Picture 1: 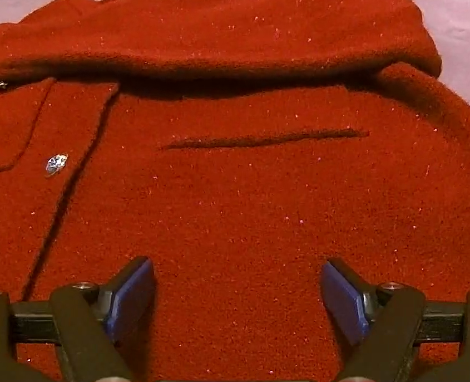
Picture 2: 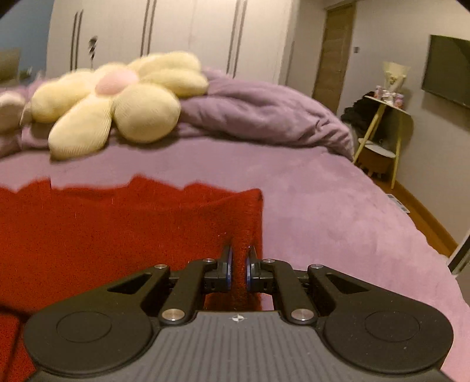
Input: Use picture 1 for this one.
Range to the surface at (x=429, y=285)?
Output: The surface at (x=429, y=285) sits about 0.128 m away.
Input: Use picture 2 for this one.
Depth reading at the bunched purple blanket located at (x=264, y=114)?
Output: The bunched purple blanket located at (x=264, y=114) sits about 0.482 m away.
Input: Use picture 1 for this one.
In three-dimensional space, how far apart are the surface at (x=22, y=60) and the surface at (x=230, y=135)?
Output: Around 0.196 m, point to point.
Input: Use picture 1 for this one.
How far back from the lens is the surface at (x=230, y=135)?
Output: Approximately 0.203 m.
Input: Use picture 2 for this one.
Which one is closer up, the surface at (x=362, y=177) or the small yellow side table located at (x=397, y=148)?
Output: The surface at (x=362, y=177).
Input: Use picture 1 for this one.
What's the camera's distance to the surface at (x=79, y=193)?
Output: Somewhere near 0.187 m.
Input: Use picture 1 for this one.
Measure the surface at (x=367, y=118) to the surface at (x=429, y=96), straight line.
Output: That's roughly 0.037 m.
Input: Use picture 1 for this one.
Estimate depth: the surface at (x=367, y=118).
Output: 0.198 m.
